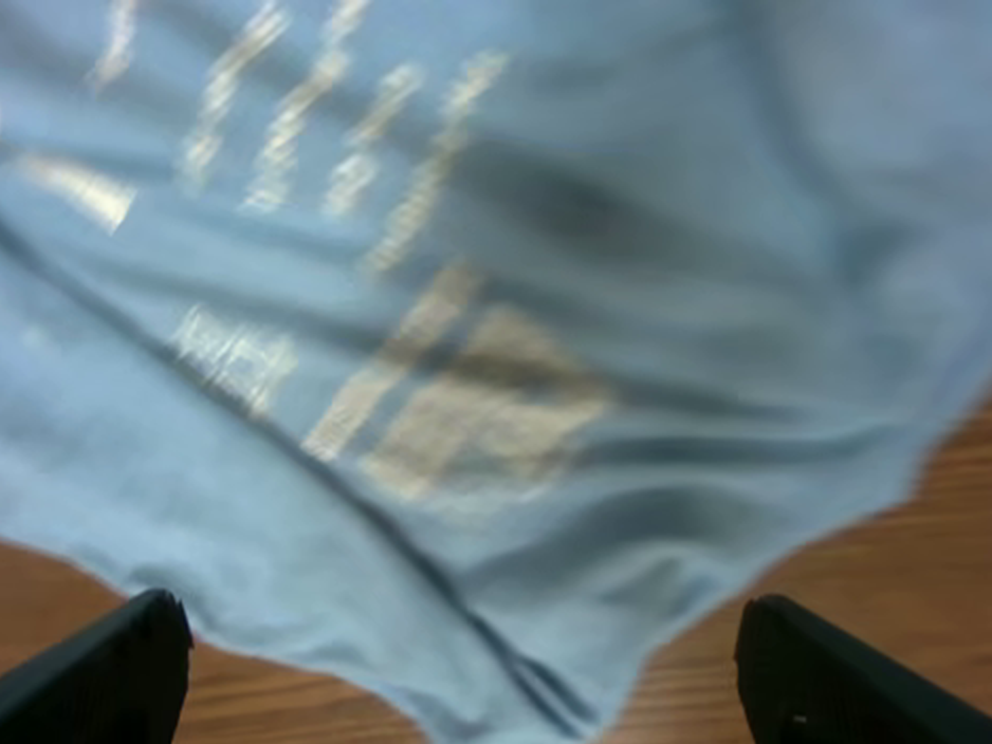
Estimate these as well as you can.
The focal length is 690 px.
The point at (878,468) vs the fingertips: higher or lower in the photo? Higher.
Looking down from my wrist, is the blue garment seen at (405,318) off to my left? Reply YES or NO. YES.
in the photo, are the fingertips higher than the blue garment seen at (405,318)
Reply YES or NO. NO.
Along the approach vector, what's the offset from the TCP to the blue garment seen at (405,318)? ~5.6 inches.
